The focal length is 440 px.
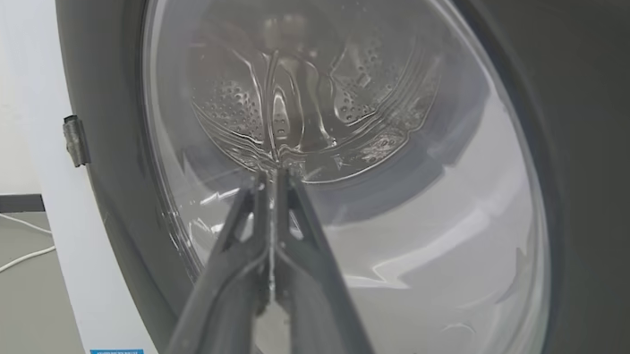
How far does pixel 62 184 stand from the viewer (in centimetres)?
43.6

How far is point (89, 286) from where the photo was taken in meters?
0.503

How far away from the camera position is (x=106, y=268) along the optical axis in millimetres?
494

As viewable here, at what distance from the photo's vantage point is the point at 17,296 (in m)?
0.843

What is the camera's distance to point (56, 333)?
2.493 ft

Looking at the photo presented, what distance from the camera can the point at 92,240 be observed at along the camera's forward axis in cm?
47.4
